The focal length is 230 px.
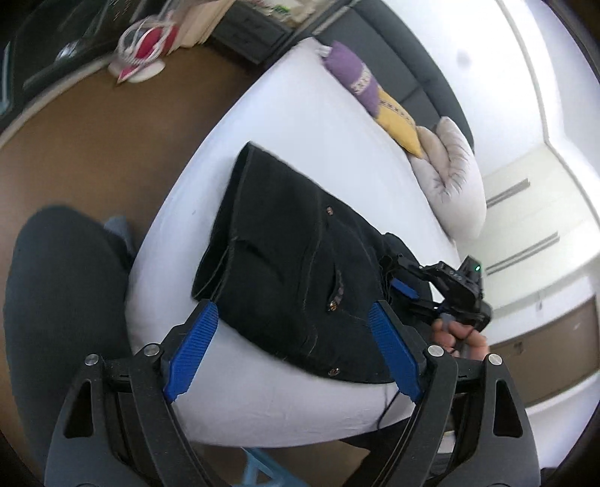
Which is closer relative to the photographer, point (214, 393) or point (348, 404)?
point (214, 393)

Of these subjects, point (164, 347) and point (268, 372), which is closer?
point (164, 347)

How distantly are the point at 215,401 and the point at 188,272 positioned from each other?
0.117m

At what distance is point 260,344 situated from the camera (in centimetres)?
20.0

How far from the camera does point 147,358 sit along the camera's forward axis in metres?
0.062

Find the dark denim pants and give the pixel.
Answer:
(293, 262)

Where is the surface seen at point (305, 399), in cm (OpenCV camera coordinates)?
(1.2, 17.1, 21.0)

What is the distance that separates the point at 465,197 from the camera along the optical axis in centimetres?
113.1

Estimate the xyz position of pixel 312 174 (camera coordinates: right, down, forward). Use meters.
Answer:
(0.032, -0.120, 0.390)

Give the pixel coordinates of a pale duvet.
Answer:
[450, 176]

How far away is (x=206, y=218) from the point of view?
224 mm

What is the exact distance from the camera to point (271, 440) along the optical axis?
16.5 centimetres

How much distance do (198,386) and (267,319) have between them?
0.086m

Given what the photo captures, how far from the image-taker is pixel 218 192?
246 millimetres

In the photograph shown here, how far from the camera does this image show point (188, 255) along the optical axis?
197 mm

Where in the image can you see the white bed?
(300, 124)

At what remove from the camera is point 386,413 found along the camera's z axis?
11.44 inches

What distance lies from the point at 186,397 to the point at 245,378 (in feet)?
0.193
